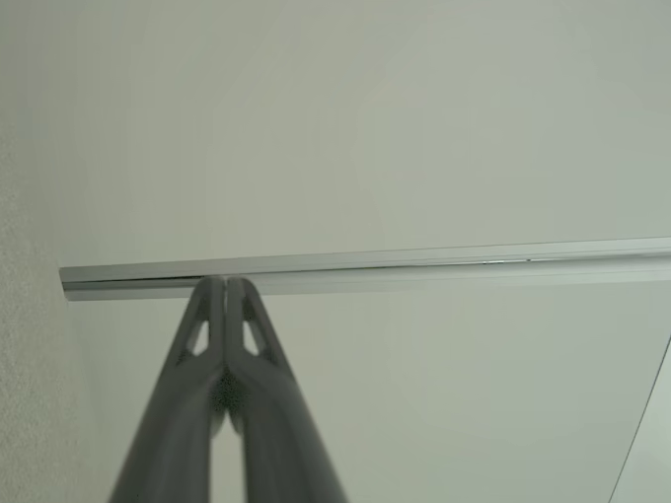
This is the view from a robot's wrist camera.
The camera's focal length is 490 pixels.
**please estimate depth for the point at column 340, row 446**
93.2 centimeters

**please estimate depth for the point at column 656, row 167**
80.9 centimeters

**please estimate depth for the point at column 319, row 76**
65.9 centimeters

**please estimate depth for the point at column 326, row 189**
72.9 centimeters

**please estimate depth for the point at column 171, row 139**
65.3 centimeters

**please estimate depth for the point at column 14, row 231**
30.6 centimeters

